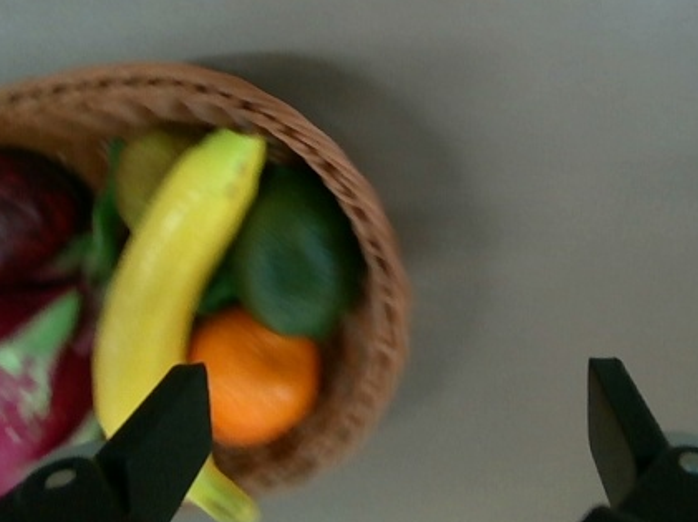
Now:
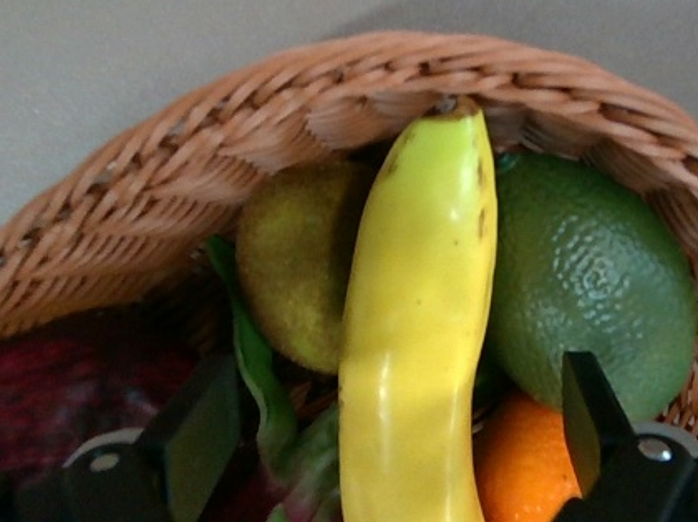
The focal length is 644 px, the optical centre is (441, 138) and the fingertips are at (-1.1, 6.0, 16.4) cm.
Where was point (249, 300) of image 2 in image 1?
[116, 183]
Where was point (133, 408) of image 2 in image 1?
[28, 213]
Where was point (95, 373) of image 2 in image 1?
[16, 184]
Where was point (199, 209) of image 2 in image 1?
[115, 121]
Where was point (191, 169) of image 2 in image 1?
[114, 101]
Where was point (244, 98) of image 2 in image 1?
[151, 79]
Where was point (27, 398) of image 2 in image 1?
out of view
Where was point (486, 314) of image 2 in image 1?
[225, 242]
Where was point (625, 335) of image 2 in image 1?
[294, 287]
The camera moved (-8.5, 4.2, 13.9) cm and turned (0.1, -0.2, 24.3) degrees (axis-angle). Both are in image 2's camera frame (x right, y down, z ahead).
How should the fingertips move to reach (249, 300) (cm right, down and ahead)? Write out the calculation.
Match in image 1: (116, 183)
Lens distortion: small
Without the rotation = (116, 183) rotated by (-0.1, 0.2, -24.3) degrees = (166, 313)
Parallax in x = 166 − 249 = -83 px
Pixels from centre = 166 − 441 = -275 px
Depth = (focal length × move right − pixels from centre × move ahead) ÷ parallax = (644 × (-8.5) − (-275) × 13.9) ÷ (-83) = (-5474 − (-3822.5)) ÷ (-83) = -1651.5 ÷ (-83) = 19.9 cm
Right of the camera = (x − centre x) × depth ÷ focal length = (249 − 441) × 19.9 ÷ 644 = -5.9 cm
Down from the camera = (y − centre y) × depth ÷ focal length = (300 − 138) × 19.9 ÷ 644 = 5.0 cm
From the fingertips = (right, down, depth) − fingertips = (-5.9, 5.0, 19.9) − (-1.1, 6.0, 16.4) = (-4.8, -1.0, 3.5) cm
Between the fingers? no
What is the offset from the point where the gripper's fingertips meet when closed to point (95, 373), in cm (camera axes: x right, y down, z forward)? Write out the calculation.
Match in image 1: (16, 184)
Lens distortion: small, but there's too little parallax to triangulate reliably
Depth by eye ≈ 16.3 cm
Right of the camera ≈ -8.9 cm
Down from the camera ≈ 6.0 cm
From the fingertips = (right, down, depth) − fingertips = (-8.9, 6.0, 16.3) − (-1.1, 6.0, 16.4) = (-7.8, 0.0, -0.1) cm
Between the fingers? no
